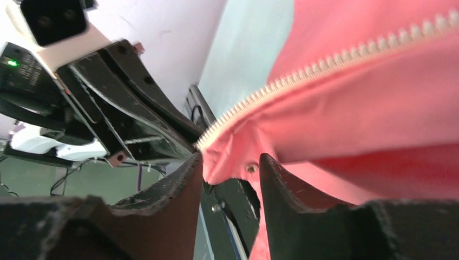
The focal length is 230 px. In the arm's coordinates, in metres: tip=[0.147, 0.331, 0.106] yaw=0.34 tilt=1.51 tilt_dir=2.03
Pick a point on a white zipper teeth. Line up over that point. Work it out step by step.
White zipper teeth: at (368, 50)
Where the gripper would land: (340, 180)
Error right in the picture: about 0.086 m
Error up in the picture: about 0.027 m
Picture right, in the arm's axes = (cos(yaw), sin(yaw)) = (cos(0.34), sin(0.34)) = (0.943, 0.333)
Picture up, in the arm's axes = (-sin(yaw), cos(yaw)) = (-0.333, 0.943)
Move = error right * picture right + error up * picture up = 0.086 * (0.943, 0.333) + 0.027 * (-0.333, 0.943) = (0.072, 0.054) m
Target = tip + move = (0.147, 0.331) + (0.072, 0.054) = (0.219, 0.385) m
Length of the move = sqrt(0.072^2 + 0.054^2) = 0.090 m
Already lined up (within 0.02 m)? 0.090 >= 0.02, so no
